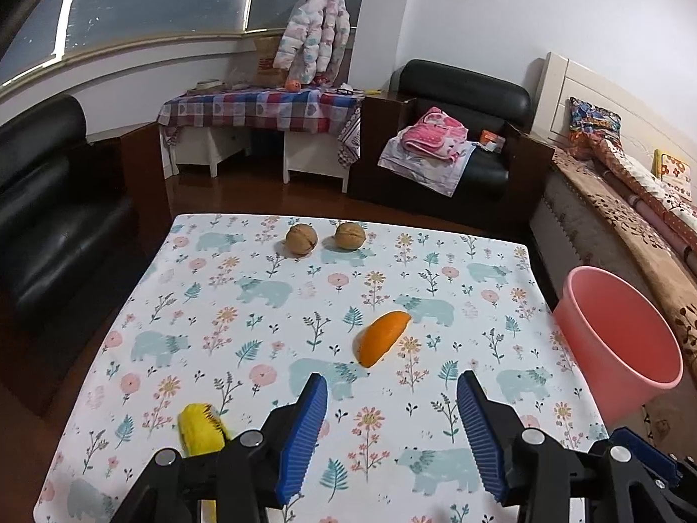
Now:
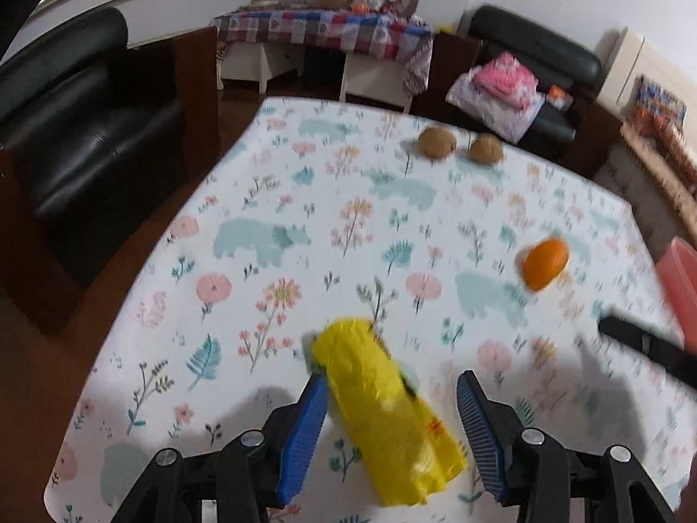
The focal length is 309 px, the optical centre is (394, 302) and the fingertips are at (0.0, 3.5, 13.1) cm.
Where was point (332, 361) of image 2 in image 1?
[185, 431]
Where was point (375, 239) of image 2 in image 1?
[233, 340]
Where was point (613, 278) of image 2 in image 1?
[482, 331]
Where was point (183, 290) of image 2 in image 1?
[113, 384]
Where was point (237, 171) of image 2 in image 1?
[148, 291]
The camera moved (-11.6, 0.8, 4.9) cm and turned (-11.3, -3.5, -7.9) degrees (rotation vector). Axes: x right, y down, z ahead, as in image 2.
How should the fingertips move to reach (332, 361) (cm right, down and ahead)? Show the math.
Match in image 1: (185, 431)
Lens distortion: too large to triangulate
Depth ~ 13.9 cm
Right of the camera = (x - centre x) * depth / focal length = (332 - 394) * 13.9 / 309 = -2.8 cm
Down from the camera = (y - centre y) * depth / focal length = (361 - 302) * 13.9 / 309 = 2.7 cm
Offset = (right, down, depth) - fingertips = (-2.8, 2.7, 13.9) - (0.0, 3.5, 13.1) = (-2.8, -0.8, 0.8) cm
Would closing now pinch that exact spot? maybe
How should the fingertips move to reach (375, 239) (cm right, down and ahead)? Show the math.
Match in image 1: (233, 340)
Lens distortion: too large to triangulate
Depth ~ 21.0 cm
Right of the camera = (x - centre x) * depth / focal length = (375 - 394) * 21.0 / 309 = -1.3 cm
Down from the camera = (y - centre y) * depth / focal length = (239 - 302) * 21.0 / 309 = -4.3 cm
Offset = (right, down, depth) - fingertips = (-1.3, -4.3, 21.0) - (0.0, 3.5, 13.1) = (-1.3, -7.8, 7.9) cm
Would closing now pinch that exact spot? no
